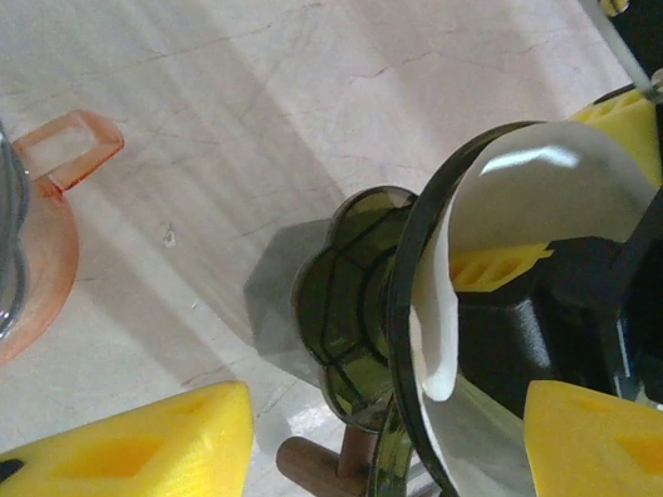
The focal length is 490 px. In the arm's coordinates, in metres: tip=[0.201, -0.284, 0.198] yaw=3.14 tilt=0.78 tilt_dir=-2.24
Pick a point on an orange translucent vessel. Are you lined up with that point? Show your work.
Orange translucent vessel: at (34, 231)
Where the gripper would land if lowered straight down: (199, 334)
Gap right in the picture ≈ -0.071 m
Gap up in the picture ≈ 0.048 m
Picture right, in the arm's axes = (cos(yaw), sin(yaw)) = (cos(3.14), sin(3.14)) = (-1.000, 0.002)
Picture up, in the arm's axes = (-sin(yaw), cos(yaw)) = (-0.002, -1.000)
Move = gap right × picture right + gap up × picture up = -0.071 × (-1.000, 0.002) + 0.048 × (-0.002, -1.000) = (0.071, -0.048) m
Goal = tip + move = (0.201, -0.284) + (0.071, -0.048) = (0.272, -0.332) m
Distance to move = √(0.071² + (-0.048)²) = 0.086 m
Lined up (within 0.02 m)? 0.086 ≥ 0.02, so no
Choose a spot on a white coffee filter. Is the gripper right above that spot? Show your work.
White coffee filter: at (541, 170)
Where the gripper would land if lowered straight down: (199, 334)
Gap right in the picture ≈ 0.060 m
Gap up in the picture ≈ 0.055 m
Picture right, in the arm's axes = (cos(yaw), sin(yaw)) = (cos(3.14), sin(3.14)) = (-1.000, 0.002)
Picture up, in the arm's axes = (-sin(yaw), cos(yaw)) = (-0.002, -1.000)
Move = gap right × picture right + gap up × picture up = 0.060 × (-1.000, 0.002) + 0.055 × (-0.002, -1.000) = (-0.060, -0.055) m
Goal = tip + move = (0.201, -0.284) + (-0.060, -0.055) = (0.141, -0.339) m
Distance to move = √((-0.060)² + (-0.055)²) = 0.081 m
Lined up (within 0.02 m)? 0.081 ≥ 0.02, so no
